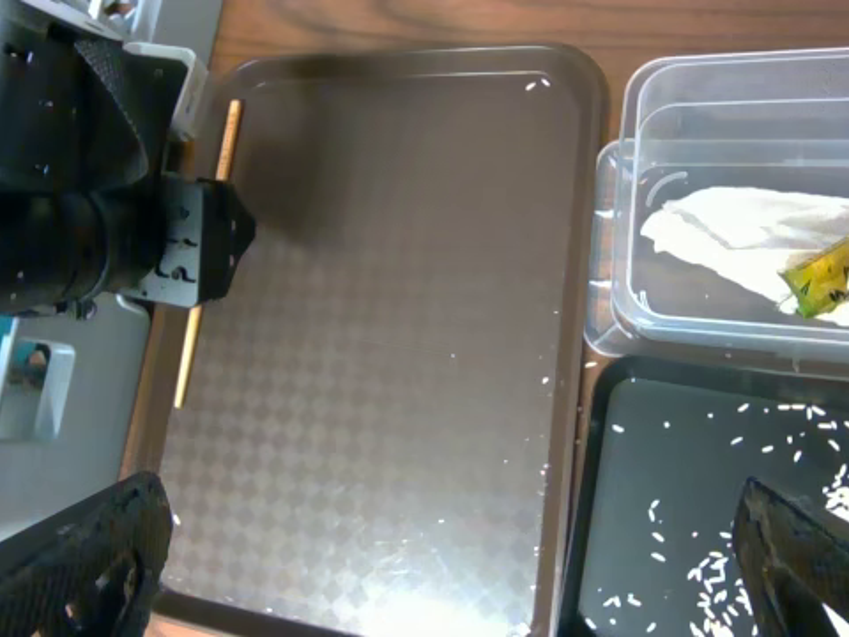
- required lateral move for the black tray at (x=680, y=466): right
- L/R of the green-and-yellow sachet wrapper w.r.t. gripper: right
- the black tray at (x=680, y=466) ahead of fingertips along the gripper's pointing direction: 7.6 in
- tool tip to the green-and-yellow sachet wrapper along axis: 7.9 in
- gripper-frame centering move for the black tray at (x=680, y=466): right 5.3 in and down 5.7 in
